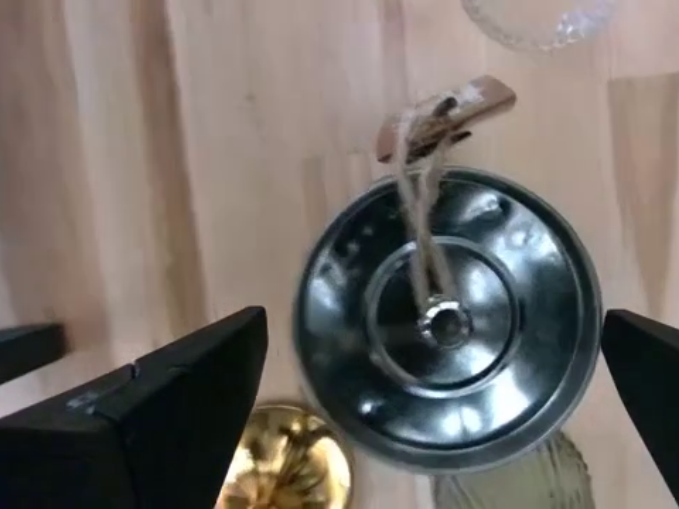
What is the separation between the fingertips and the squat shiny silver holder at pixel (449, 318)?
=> Approximately 0.6 cm
